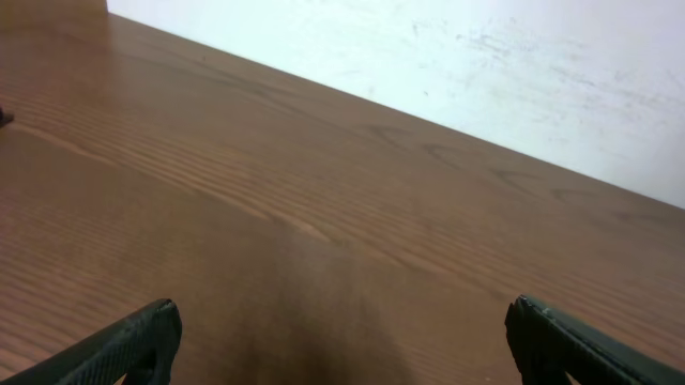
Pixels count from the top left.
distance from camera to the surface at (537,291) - 35 cm.
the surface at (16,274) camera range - 23 cm.
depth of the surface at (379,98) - 61 cm.
